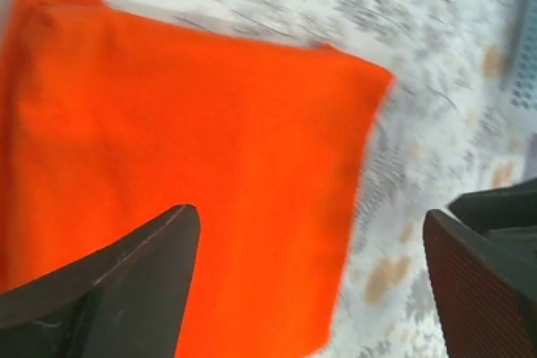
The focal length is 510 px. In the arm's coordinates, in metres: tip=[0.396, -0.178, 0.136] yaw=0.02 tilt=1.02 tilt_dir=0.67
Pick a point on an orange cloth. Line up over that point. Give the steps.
Orange cloth: at (126, 115)
Where the gripper would land: (120, 152)
Error right in the picture ≈ 0.005 m
Error up in the picture ≈ 0.014 m
Picture right, in the arm's axes = (cos(yaw), sin(yaw)) = (cos(0.02), sin(0.02)) = (1.000, 0.020)
Picture up, in the arm's axes = (-sin(yaw), cos(yaw)) = (-0.020, 1.000)
Move = error right × picture right + error up × picture up = 0.005 × (1.000, 0.020) + 0.014 × (-0.020, 1.000) = (0.005, 0.014) m
New position = tip + move = (0.396, -0.178) + (0.005, 0.014) = (0.401, -0.164) m
Distance to move = √(0.005² + 0.014²) = 0.015 m
Lined up before the move (within 0.02 m)? 0.015 < 0.02, so yes
